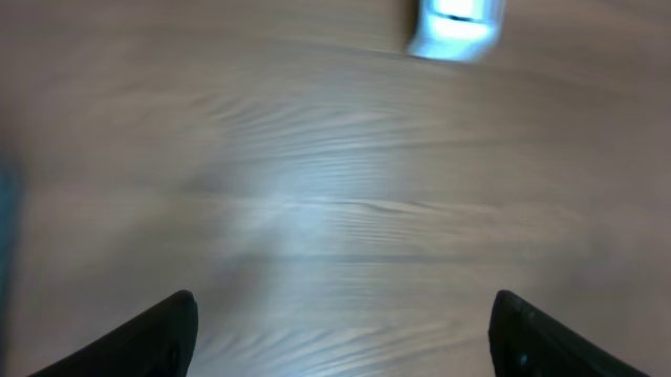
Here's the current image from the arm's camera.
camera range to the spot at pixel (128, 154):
388 mm
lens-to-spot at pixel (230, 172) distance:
414 mm
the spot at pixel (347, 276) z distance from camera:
435 mm
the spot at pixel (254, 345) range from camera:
399 mm
